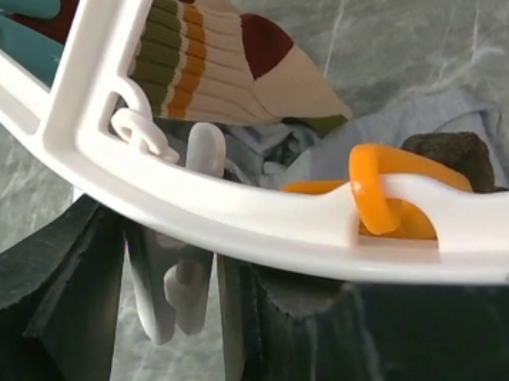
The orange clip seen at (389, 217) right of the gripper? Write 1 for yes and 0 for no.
1

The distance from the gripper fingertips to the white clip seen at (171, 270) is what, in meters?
Approx. 0.027 m

